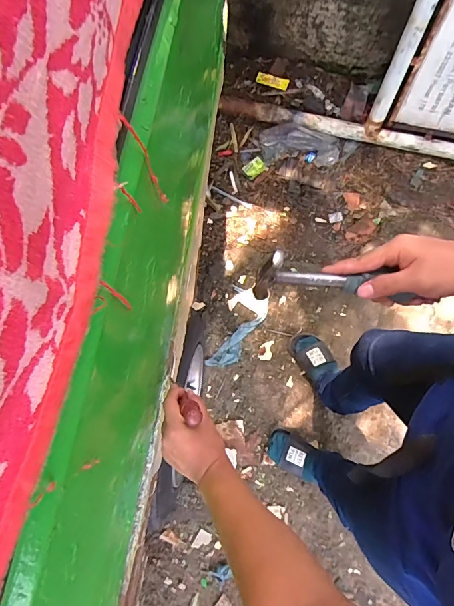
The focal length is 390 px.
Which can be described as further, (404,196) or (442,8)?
(404,196)

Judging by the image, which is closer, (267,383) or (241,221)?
(267,383)

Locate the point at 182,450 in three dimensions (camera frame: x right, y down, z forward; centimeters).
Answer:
(-5.9, 19.3, 51.1)

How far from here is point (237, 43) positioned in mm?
1473

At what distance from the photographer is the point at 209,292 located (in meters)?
1.32

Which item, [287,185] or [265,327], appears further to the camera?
[287,185]

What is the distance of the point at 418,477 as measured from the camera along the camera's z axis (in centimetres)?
42.8

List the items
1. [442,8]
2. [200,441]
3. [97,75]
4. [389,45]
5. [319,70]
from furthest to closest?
[319,70] > [389,45] > [442,8] > [200,441] > [97,75]

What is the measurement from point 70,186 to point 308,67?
1.51 metres

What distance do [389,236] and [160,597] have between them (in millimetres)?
1316

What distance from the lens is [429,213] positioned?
4.499 ft

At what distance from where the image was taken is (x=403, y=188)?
1.40 meters

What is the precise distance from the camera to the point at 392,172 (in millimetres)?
1425

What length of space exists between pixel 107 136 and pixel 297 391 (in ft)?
3.40

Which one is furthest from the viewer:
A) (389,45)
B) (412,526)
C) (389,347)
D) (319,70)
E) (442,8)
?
(319,70)

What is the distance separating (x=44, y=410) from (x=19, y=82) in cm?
22.8

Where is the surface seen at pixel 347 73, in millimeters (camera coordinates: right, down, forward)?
(464, -880, 1500)

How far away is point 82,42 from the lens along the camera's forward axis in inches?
12.14

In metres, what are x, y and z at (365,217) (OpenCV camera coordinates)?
(0.496, -0.307, 1.403)

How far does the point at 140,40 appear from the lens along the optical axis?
0.40 metres

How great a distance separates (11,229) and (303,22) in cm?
151.1

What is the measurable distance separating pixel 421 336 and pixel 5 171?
2.215ft

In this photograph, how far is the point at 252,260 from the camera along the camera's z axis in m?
1.35
